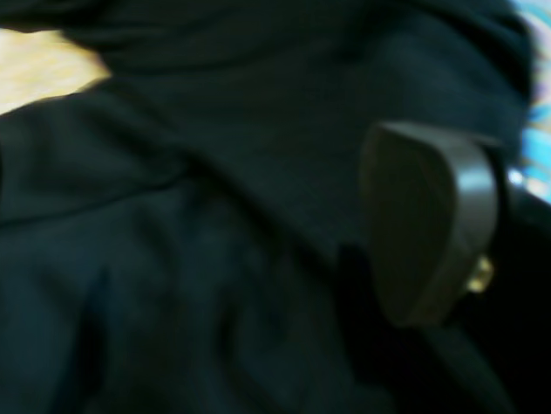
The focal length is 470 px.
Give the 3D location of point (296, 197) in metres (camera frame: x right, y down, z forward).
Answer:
(0.008, -0.004, 0.214)

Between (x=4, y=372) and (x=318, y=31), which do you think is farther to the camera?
(x=318, y=31)

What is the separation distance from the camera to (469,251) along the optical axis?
0.232 ft

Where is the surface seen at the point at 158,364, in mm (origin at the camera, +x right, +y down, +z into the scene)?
(-48, 64, 189)

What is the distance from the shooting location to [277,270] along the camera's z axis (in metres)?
0.21

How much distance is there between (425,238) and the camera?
7.6cm

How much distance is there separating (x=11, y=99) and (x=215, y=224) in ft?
0.44

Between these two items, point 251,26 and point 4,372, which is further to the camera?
point 251,26

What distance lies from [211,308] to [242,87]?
4.31 inches

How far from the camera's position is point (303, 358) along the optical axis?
0.20 meters

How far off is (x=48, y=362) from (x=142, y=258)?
0.06 m

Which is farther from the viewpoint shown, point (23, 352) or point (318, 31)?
point (318, 31)

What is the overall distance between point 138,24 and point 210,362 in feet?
0.60

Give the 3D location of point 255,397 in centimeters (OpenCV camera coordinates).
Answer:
(-0.9, 7.5, 19.1)

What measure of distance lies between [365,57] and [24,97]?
17.8cm

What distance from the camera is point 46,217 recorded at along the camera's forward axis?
0.679ft

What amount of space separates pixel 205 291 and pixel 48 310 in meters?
0.07

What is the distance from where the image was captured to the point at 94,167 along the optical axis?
0.709ft

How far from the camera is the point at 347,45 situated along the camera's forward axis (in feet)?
0.79

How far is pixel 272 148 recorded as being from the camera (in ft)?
0.73

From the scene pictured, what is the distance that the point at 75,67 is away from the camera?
0.24 meters
